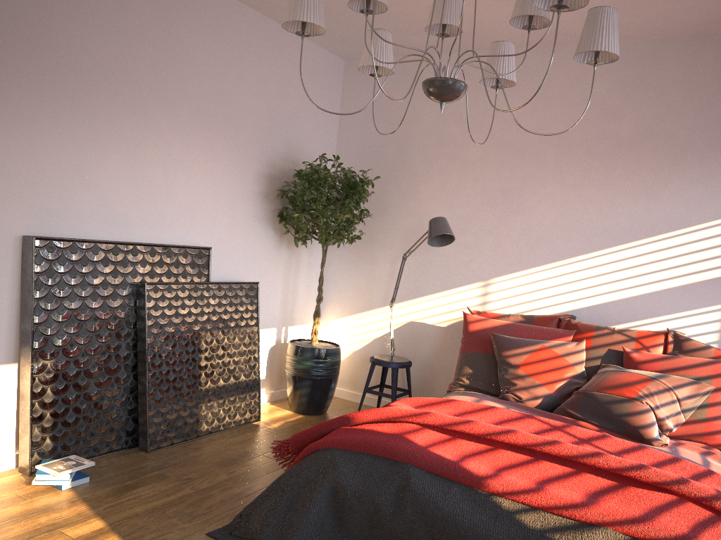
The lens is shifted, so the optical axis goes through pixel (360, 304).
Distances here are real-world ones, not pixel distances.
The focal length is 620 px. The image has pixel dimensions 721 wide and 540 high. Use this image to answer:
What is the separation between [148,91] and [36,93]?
0.71 metres

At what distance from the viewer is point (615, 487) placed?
2438 millimetres

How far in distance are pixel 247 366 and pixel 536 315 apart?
6.83ft

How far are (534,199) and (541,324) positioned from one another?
945 mm

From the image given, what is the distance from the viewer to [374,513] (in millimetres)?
2593

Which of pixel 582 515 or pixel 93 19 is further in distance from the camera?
pixel 93 19

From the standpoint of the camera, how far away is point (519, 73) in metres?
4.58

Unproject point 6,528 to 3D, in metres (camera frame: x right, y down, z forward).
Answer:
(-1.53, 0.97, 2.69)

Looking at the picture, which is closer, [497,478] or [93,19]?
[497,478]

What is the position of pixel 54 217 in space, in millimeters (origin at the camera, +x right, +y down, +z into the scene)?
(-1628, -462, 3318)

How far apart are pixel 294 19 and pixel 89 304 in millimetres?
2034

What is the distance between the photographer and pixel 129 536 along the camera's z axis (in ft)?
8.94

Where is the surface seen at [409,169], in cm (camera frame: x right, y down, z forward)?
(40, -110, 507)

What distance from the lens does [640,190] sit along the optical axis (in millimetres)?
4190

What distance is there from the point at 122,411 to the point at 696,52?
13.9 feet

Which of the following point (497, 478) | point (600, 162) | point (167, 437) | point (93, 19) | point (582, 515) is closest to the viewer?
point (582, 515)

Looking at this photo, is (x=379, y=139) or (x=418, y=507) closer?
(x=418, y=507)

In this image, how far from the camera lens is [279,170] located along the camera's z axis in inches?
190

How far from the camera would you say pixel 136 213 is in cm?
376

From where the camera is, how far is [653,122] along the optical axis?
414 cm

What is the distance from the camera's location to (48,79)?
3.18m

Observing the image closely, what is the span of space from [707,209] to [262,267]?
3113 millimetres

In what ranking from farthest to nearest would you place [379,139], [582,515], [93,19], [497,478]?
[379,139] → [93,19] → [497,478] → [582,515]
